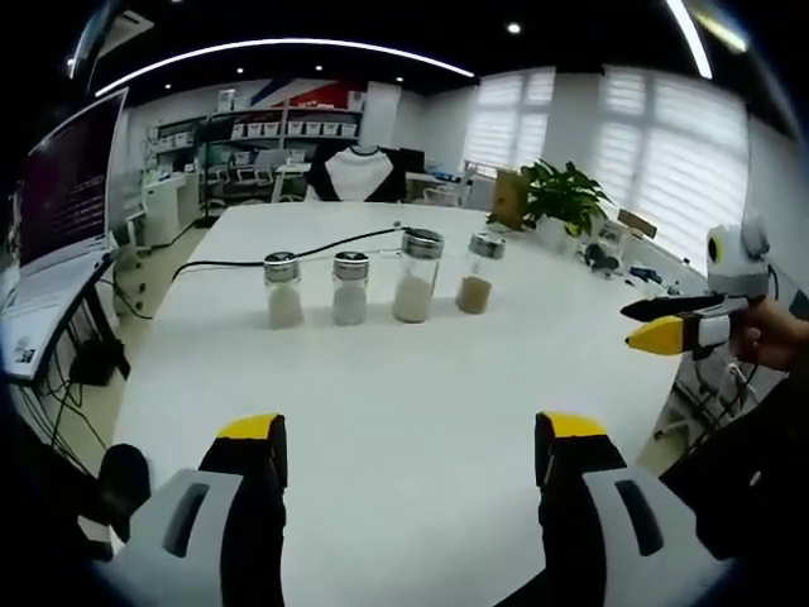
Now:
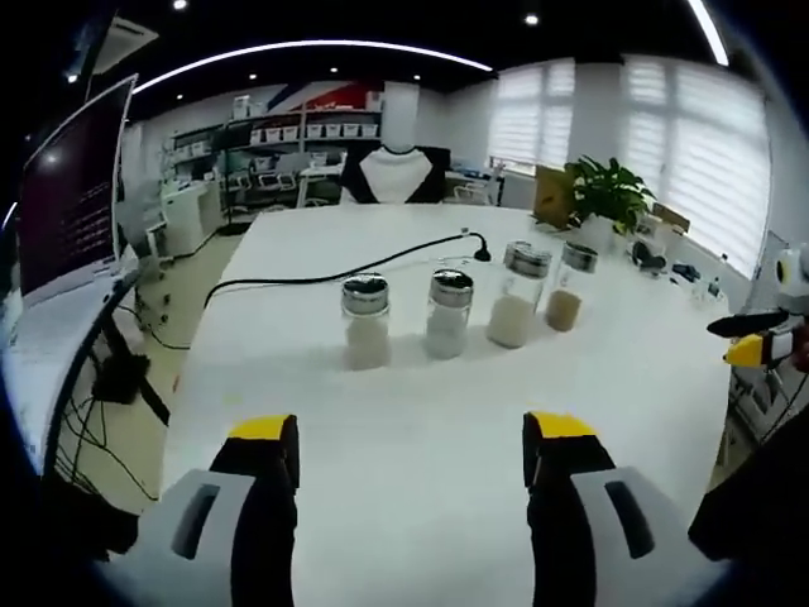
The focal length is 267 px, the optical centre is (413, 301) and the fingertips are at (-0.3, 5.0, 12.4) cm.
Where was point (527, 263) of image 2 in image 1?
[422, 247]
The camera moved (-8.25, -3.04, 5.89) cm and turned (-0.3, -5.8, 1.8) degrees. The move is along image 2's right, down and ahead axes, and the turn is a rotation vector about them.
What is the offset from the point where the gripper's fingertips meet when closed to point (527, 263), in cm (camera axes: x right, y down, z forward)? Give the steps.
In image 1: (422, 247)
Lens distortion: too large to triangulate
Depth ≈ 26.3 cm
Right of the camera ≈ 12.2 cm
Down from the camera ≈ -4.0 cm
From the fingertips = (right, down, depth) − fingertips = (12.2, -4.0, 26.3) − (-0.3, 5.0, 12.4) = (12.5, -9.0, 13.9) cm
Is that point where the fingertips would close? no
